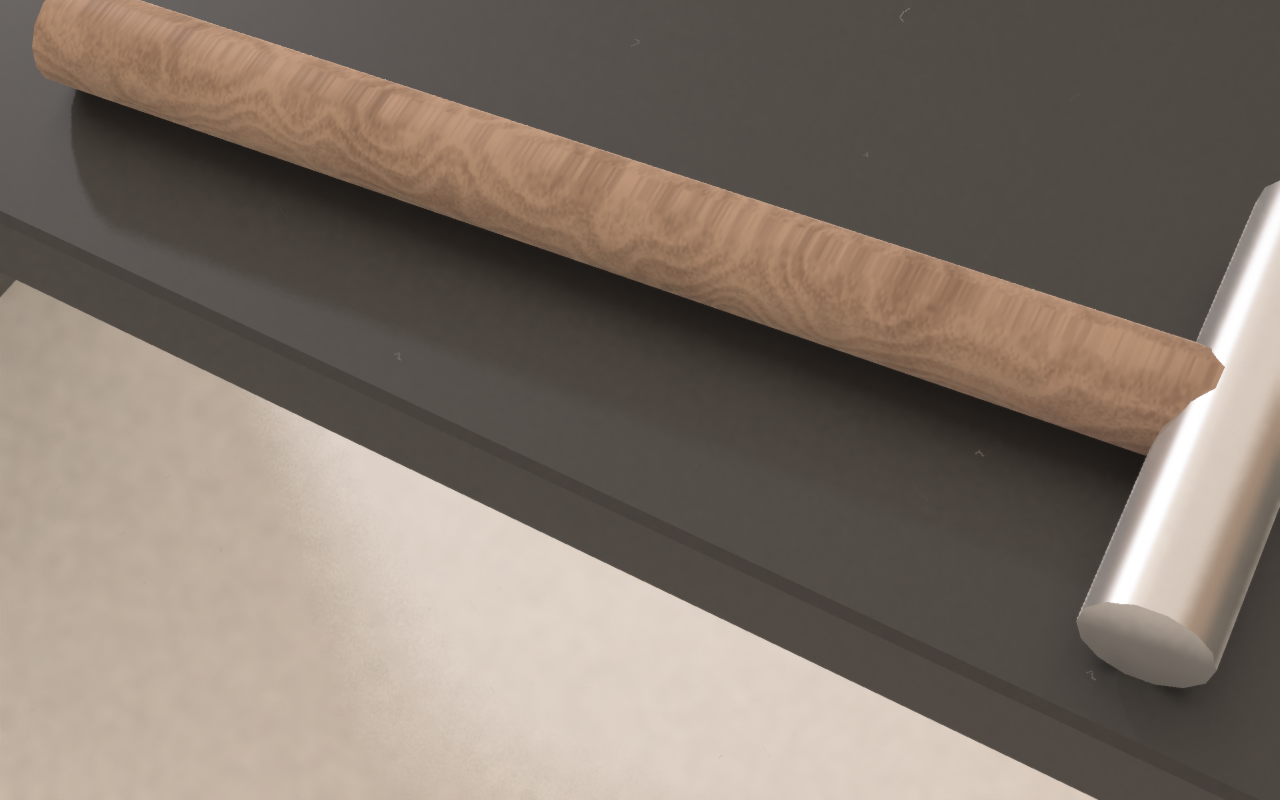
foreground pick, the hammer near (793, 287) vs the point at (199, 712): the hammer near (793, 287)
which nearer the point at (704, 731) vs the point at (508, 179): the point at (508, 179)
camera range to the point at (329, 548): 1.46 metres
additional distance the point at (396, 521) beyond the point at (744, 214): 1.01 metres
the point at (173, 513) depth (from camera): 1.48 metres
